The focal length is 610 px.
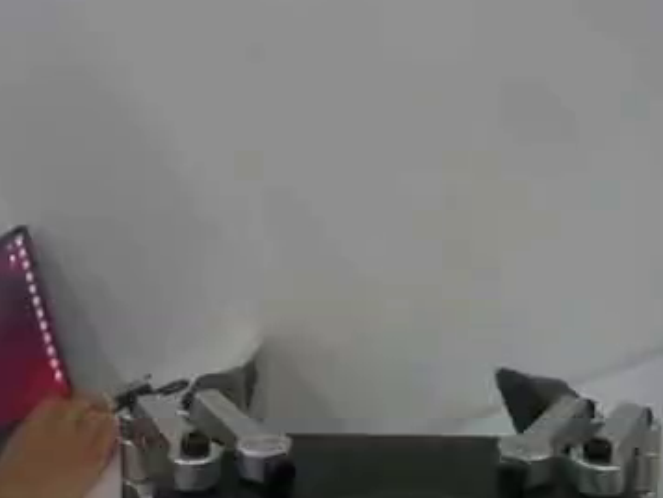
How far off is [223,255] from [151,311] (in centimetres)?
13.2

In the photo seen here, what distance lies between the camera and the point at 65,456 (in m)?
0.511

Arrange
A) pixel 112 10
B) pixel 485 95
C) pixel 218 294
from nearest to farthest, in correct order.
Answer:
pixel 485 95 → pixel 112 10 → pixel 218 294

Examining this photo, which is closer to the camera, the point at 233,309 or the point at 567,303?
the point at 567,303

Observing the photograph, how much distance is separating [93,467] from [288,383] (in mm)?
298

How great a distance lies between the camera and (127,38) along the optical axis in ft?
2.268

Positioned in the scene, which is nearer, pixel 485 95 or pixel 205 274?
pixel 485 95

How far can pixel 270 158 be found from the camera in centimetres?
69.4

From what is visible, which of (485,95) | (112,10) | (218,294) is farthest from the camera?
(218,294)

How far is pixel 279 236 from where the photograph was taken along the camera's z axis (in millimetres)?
720

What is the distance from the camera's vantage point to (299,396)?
0.778 metres

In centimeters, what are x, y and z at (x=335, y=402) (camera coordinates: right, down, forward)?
(0.5, 19.0, 77.0)

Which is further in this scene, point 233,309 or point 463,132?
point 233,309

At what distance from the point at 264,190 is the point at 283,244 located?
0.067m

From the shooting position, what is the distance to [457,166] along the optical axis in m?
0.647

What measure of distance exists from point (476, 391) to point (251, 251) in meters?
0.312

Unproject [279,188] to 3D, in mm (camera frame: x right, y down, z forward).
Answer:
(-59, -70, 702)

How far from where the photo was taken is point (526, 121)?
617 mm

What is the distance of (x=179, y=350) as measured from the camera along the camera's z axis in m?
0.800

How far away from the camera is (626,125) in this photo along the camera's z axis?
23.46 inches

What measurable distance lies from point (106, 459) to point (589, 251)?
510 millimetres

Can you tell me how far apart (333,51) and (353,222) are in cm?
18.8

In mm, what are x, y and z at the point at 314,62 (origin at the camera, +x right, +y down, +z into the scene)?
(-17, -200, 648)
